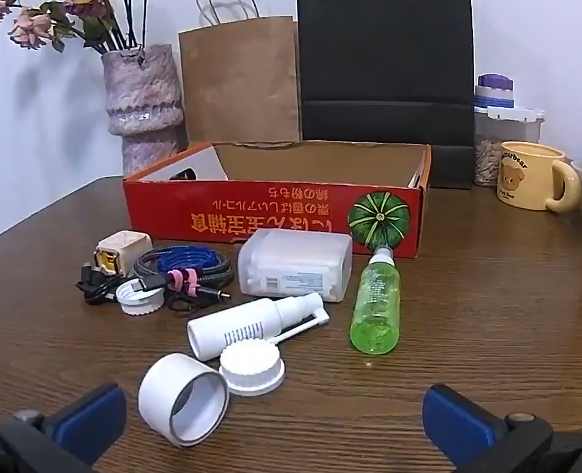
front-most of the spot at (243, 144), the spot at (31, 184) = The spot at (243, 144)
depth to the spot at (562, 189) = 546 mm
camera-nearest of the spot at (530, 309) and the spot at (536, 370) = The spot at (536, 370)
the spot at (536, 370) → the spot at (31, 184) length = 1063 mm
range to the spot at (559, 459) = 72 mm
